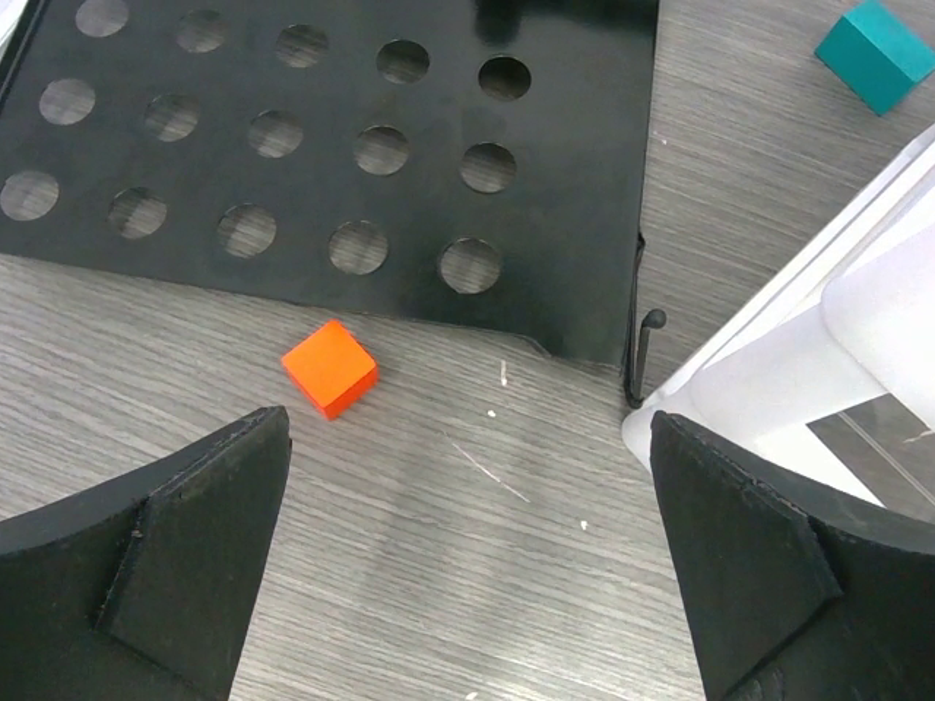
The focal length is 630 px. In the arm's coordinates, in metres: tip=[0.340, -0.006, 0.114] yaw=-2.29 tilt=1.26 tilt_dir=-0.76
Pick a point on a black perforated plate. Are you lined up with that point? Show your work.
Black perforated plate: pixel (197, 124)
Spot straight below the gripper: (438, 496)
Offset right in the picture ≈ -0.109 m
Offset up in the picture ≈ 0.155 m
Picture right, in the arm's axes = (cos(yaw), sin(yaw)) = (cos(-2.29), sin(-2.29)) = (-0.659, -0.752)
Picture up, in the arm's axes = (-sin(yaw), cos(yaw)) = (0.752, -0.659)
Move = offset right * picture right + offset up * picture up = -0.109 * (-0.659, -0.752) + 0.155 * (0.752, -0.659) = (0.188, -0.020) m
Target = tip + move = (0.340, -0.006) + (0.188, -0.020) = (0.528, -0.026) m
Distance to move = sqrt(0.188^2 + (-0.020)^2) = 0.189 m
Lined up (within 0.02 m)? 0.189 >= 0.02, so no
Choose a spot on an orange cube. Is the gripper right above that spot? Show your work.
Orange cube: pixel (330, 365)
Spot straight below the gripper: (438, 496)
Offset right in the picture ≈ -0.041 m
Offset up in the picture ≈ 0.041 m
Picture right, in the arm's axes = (cos(yaw), sin(yaw)) = (cos(-2.29), sin(-2.29)) = (-0.659, -0.752)
Picture up, in the arm's axes = (-sin(yaw), cos(yaw)) = (0.752, -0.659)
Move = offset right * picture right + offset up * picture up = -0.041 * (-0.659, -0.752) + 0.041 * (0.752, -0.659) = (0.058, 0.004) m
Target = tip + move = (0.340, -0.006) + (0.058, 0.004) = (0.398, -0.002) m
Distance to move = sqrt(0.058^2 + 0.004^2) = 0.058 m
Lined up (within 0.02 m)? 0.058 >= 0.02, so no
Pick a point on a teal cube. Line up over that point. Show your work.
Teal cube: pixel (872, 51)
Spot straight below the gripper: (438, 496)
Offset right in the picture ≈ 0.207 m
Offset up in the picture ≈ 0.216 m
Picture right, in the arm's axes = (cos(yaw), sin(yaw)) = (cos(-2.29), sin(-2.29)) = (-0.659, -0.752)
Picture up, in the arm's axes = (-sin(yaw), cos(yaw)) = (0.752, -0.659)
Move = offset right * picture right + offset up * picture up = 0.207 * (-0.659, -0.752) + 0.216 * (0.752, -0.659) = (0.026, -0.298) m
Target = tip + move = (0.340, -0.006) + (0.026, -0.298) = (0.366, -0.304) m
Distance to move = sqrt(0.026^2 + (-0.298)^2) = 0.299 m
Lined up already (within 0.02 m)? 0.299 >= 0.02, so no
